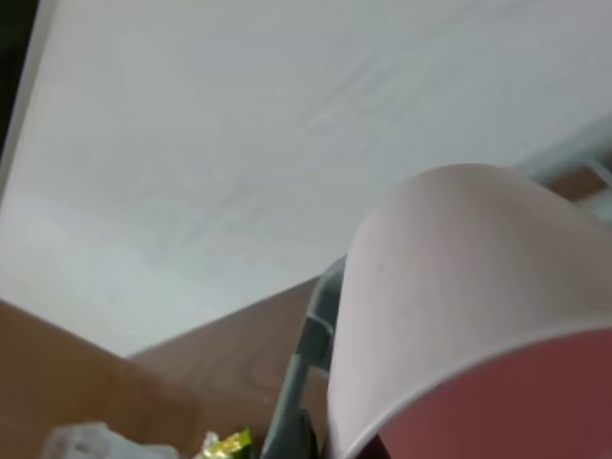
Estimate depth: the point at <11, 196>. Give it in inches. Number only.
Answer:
30
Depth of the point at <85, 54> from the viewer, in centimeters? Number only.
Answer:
47
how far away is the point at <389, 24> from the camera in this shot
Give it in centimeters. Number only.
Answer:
35
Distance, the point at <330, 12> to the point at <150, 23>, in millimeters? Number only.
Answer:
143
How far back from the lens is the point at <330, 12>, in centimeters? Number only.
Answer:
35
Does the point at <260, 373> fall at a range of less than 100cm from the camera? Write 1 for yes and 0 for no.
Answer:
1
